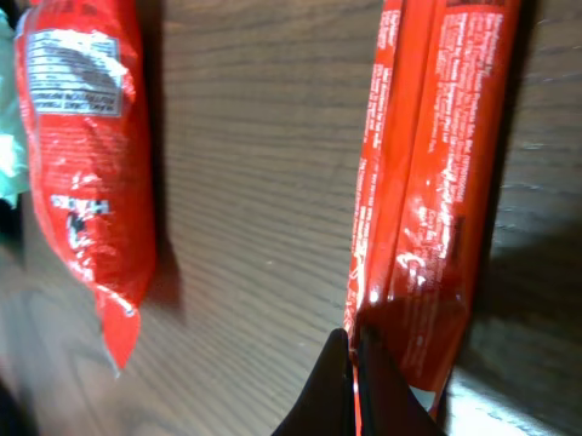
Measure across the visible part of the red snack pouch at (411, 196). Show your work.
Physical size ≈ 2.8 cm
Endpoints: (357, 188), (485, 208)
Apparent size = √((485 − 357)² + (208 − 188)²) = 130 px
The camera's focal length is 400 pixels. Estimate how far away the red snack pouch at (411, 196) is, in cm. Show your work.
Distance = focal length × physical size / apparent size = 400 × 2.8 / 130 = 8.6 cm
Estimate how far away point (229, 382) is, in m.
0.157
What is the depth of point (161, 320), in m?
0.188
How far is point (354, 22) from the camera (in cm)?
9.9
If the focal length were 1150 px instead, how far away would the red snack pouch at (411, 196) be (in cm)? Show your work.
Distance = focal length × physical size / apparent size = 1150 × 2.8 / 130 = 24.8 cm
